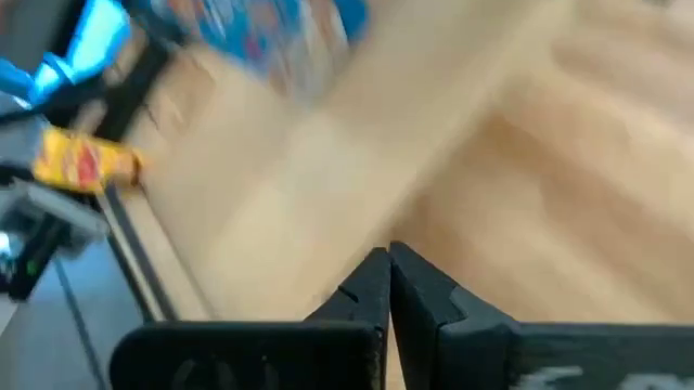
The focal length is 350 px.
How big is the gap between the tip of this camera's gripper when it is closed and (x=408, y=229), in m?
0.243

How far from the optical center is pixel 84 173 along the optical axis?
51.6cm

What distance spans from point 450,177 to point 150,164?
0.489 meters

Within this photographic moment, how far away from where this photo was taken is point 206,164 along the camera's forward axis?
28.1 centimetres

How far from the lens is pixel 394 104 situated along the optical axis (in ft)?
0.690

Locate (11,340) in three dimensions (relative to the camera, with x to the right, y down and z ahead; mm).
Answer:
(-2360, 1004, 2416)

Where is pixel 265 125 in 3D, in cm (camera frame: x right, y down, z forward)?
(-6.4, -5.2, 25.8)

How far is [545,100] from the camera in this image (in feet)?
1.005

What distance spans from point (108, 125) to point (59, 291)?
7.497 ft

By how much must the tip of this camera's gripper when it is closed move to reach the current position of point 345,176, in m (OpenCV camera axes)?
(-0.015, -0.031, 0.109)

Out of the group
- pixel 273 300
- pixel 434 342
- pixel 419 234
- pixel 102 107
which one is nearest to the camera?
pixel 434 342

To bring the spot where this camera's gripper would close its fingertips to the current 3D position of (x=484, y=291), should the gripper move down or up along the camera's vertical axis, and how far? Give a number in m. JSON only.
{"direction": "down", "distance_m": 0.065}

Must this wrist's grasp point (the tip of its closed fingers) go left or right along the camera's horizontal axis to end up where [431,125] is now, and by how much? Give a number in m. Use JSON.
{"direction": "right", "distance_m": 0.034}

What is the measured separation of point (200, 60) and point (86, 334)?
2194 mm

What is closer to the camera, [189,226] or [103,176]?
[189,226]

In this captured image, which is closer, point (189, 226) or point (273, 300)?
point (273, 300)

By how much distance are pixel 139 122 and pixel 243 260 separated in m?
0.500

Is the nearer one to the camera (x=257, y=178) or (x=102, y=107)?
(x=257, y=178)

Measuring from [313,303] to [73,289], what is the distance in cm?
263.1

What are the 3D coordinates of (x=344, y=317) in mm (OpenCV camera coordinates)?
(-1, 21, 60)

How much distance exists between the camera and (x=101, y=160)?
53.1cm

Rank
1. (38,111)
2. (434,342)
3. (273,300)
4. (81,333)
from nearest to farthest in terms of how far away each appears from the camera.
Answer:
(434,342) → (273,300) → (38,111) → (81,333)

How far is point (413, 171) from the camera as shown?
0.197 m

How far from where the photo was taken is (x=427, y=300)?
0.220ft

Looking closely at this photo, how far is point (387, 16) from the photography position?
0.732 feet

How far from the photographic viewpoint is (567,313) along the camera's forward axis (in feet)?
0.894

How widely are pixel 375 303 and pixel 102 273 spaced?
2.473 meters
